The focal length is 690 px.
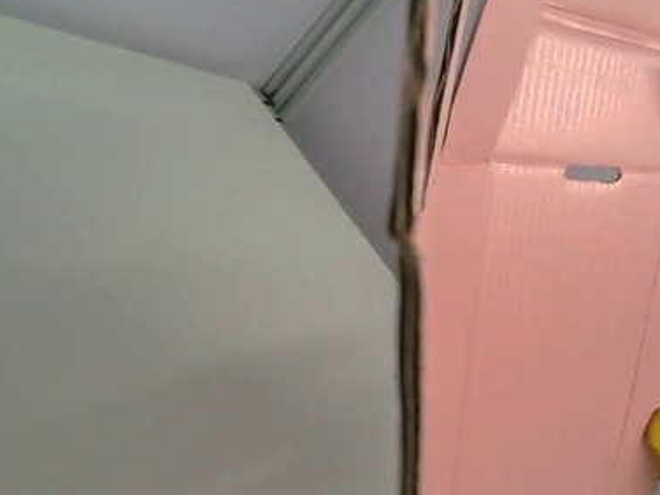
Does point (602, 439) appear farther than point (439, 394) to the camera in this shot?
Yes

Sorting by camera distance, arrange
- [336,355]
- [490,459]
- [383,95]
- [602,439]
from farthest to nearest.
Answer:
[383,95], [336,355], [602,439], [490,459]

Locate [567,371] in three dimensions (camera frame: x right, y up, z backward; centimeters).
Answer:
(8.7, -4.5, -24.1)

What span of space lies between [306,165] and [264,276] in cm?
25.6

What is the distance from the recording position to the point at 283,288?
0.604 meters

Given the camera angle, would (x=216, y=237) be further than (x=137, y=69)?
No

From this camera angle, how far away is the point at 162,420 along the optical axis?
1.356ft

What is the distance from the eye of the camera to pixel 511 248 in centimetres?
21.3

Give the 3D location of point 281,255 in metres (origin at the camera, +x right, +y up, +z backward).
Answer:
(-0.043, -0.008, -0.640)

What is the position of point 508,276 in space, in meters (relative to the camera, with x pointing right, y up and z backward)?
(0.057, -0.009, -0.215)

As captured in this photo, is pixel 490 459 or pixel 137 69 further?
pixel 137 69

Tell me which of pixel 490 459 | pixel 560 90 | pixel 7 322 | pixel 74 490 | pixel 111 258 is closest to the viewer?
pixel 560 90

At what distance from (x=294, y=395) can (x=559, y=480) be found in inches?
11.10

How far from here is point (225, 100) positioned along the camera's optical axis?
787mm

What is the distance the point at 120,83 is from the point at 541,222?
1.728 feet

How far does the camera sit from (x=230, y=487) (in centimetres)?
40.9

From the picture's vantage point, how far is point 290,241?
669 mm

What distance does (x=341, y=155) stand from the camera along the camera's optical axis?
92.4 centimetres

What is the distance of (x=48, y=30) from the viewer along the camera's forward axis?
63.7 centimetres

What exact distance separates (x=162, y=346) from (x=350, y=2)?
58.3 cm

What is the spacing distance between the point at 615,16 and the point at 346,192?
71.9 centimetres

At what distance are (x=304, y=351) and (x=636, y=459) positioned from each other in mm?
317

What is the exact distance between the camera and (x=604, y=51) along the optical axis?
208 millimetres
